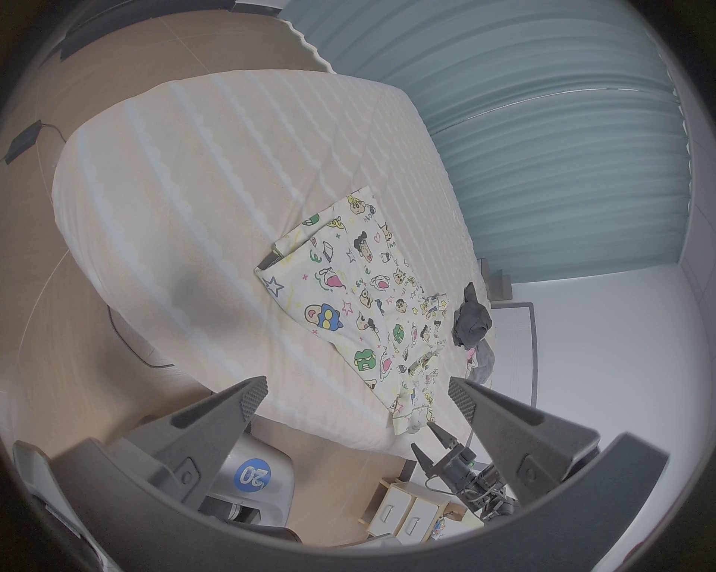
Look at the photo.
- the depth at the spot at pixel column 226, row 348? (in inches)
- approx. 7.8 inches
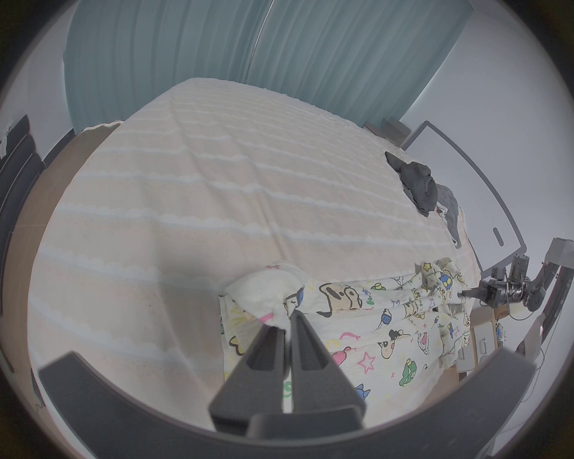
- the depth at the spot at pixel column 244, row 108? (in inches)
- approx. 18.0 inches
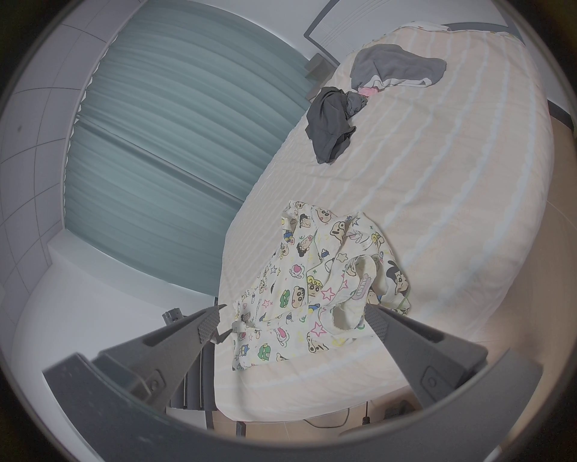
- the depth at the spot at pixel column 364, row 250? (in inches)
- approx. 10.6 inches
